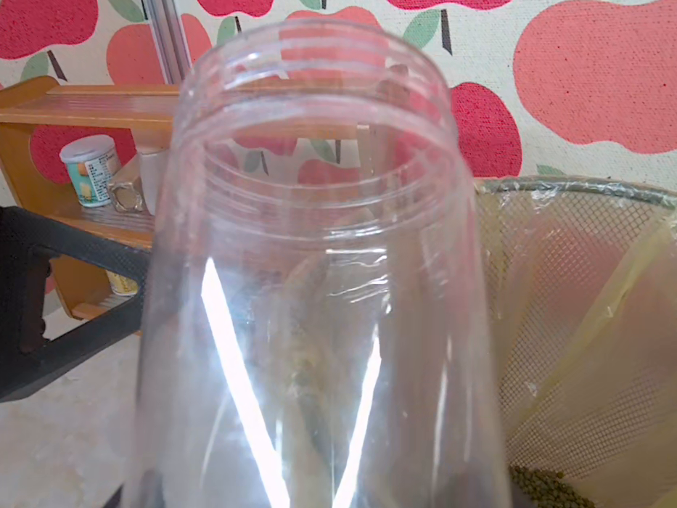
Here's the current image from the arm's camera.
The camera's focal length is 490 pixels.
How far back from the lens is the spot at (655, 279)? 29.5 centimetres
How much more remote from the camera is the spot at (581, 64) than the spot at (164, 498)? 41.7 centimetres
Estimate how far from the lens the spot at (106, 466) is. 50.2 centimetres
